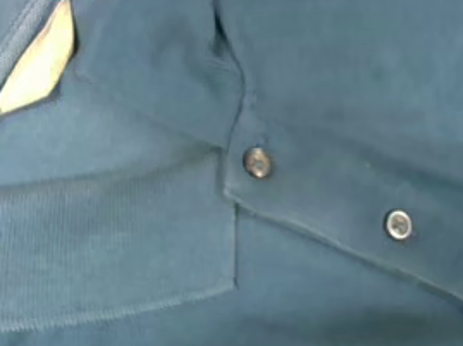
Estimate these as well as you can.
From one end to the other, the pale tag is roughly 4 cm.
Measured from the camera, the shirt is 22 cm away.
